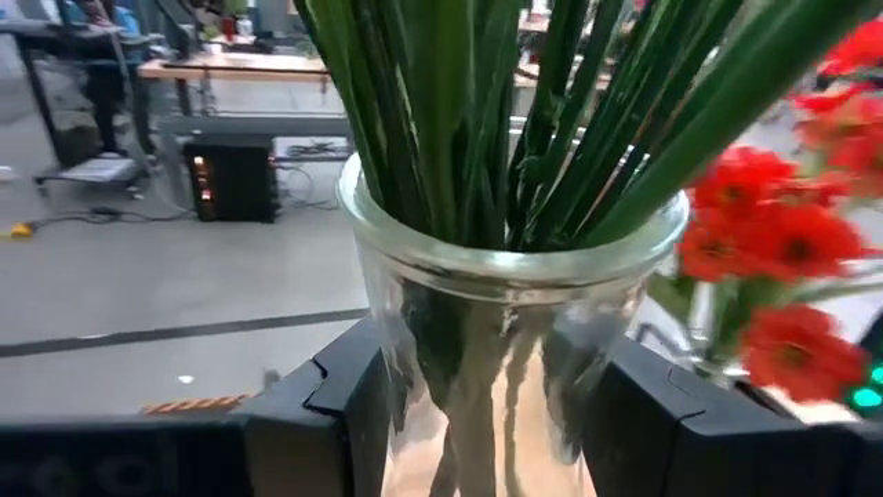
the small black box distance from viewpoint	9 feet
